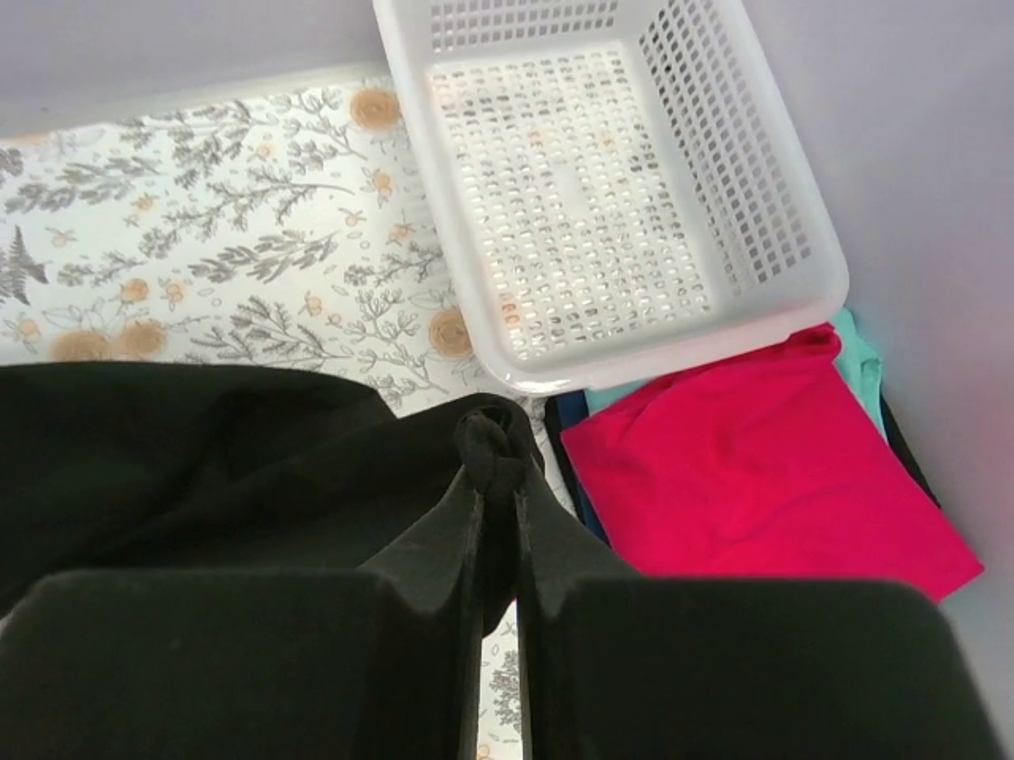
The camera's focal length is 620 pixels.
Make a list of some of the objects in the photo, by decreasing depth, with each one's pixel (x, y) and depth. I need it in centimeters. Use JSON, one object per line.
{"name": "white plastic basket", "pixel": [618, 192], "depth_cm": 52.3}
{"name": "teal folded cloth", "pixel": [857, 363], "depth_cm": 46.5}
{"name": "dark blue cloth", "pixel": [572, 407], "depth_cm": 44.8}
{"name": "red folded cloth", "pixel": [761, 463], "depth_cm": 41.5}

